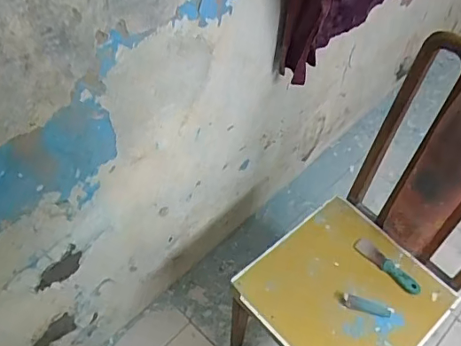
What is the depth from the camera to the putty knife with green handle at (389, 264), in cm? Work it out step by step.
Edge pixels: (357, 240), (419, 293)
Physical span parallel to the image plane ≈ 20.5 cm
Apparent span = √((419 - 357)² + (293 - 240)²) = 82 px
Focal length ≈ 490 px
Distance = focal length · physical span / apparent span = 490 · 20.5 / 82 = 122.5 cm
